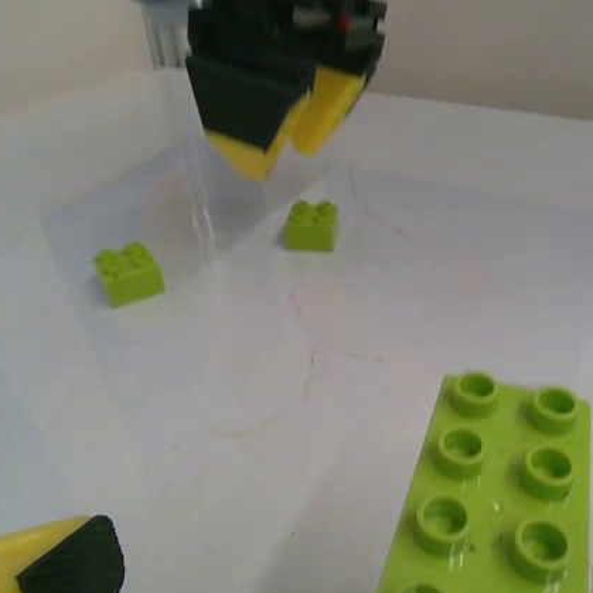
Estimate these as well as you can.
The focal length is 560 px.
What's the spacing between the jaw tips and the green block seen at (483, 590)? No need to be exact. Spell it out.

two centimetres

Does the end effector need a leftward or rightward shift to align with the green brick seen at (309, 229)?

left

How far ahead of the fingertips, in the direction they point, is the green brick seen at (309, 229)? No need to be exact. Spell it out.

twenty-nine centimetres

